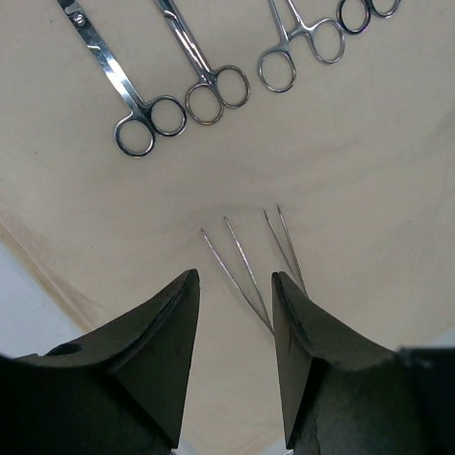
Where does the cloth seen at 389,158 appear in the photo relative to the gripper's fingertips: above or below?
The cloth seen at 389,158 appears above the gripper's fingertips in the photo.
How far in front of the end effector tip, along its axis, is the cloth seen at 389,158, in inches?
6.8 in.
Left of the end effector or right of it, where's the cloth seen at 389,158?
The answer is right.
